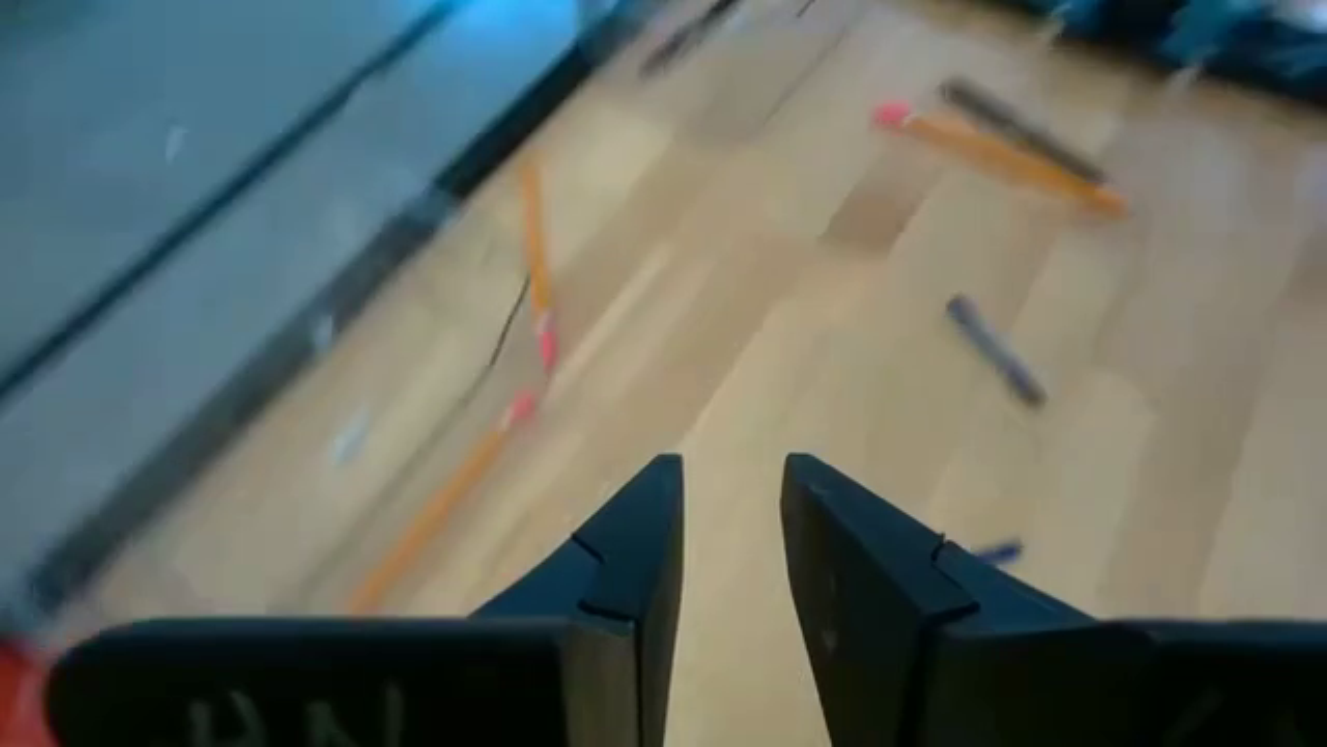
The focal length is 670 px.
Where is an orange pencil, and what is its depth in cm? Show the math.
Position in the image: (938, 127)
Opposite edges: (881, 107), (1126, 205)
Size in pixels = √((1126 - 881)² + (205 - 107)²) = 264 px
True size ≈ 19.3 cm
Depth = focal length · true size / size in pixels = 670 · 19.3 / 264 = 49.0 cm
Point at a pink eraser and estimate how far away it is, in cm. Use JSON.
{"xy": [892, 113], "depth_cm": 53.4}
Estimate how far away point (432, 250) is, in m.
0.485
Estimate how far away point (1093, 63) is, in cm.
55.4
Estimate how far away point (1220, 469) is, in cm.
38.8
